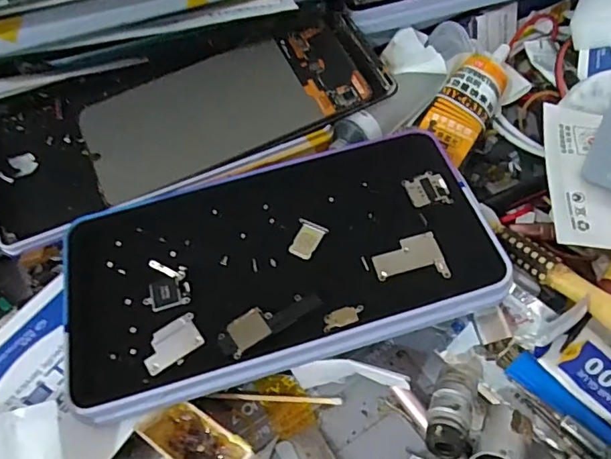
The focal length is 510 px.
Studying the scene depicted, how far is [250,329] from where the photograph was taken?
8.27 inches

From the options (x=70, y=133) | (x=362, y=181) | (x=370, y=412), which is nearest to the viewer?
(x=370, y=412)

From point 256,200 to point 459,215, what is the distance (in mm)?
98

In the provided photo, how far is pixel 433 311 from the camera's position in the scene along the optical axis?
207 mm

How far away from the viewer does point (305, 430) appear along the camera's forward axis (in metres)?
0.216

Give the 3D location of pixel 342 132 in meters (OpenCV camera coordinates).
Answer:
(0.021, -0.054, 0.283)

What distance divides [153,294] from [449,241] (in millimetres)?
134

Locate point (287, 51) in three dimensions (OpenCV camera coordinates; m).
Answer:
(-0.011, -0.103, 0.295)

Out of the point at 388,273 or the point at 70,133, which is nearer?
the point at 388,273

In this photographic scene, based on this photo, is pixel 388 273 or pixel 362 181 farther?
pixel 362 181

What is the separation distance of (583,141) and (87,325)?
25.1 centimetres

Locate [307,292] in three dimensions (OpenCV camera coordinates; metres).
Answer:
(0.001, 0.028, 0.221)

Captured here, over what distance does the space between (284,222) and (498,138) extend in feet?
0.484

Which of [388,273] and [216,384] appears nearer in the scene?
[216,384]

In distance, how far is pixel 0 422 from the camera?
185 mm

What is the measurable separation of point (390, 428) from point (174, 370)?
0.305 feet

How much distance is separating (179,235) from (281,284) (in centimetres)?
5.8

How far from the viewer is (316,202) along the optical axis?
250 mm

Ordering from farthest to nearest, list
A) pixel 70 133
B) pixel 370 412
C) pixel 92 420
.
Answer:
pixel 70 133
pixel 370 412
pixel 92 420

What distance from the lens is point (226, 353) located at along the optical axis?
20.6 centimetres

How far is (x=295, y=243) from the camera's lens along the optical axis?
23.6 centimetres

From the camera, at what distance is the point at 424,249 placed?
0.228 m

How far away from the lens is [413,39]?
324mm
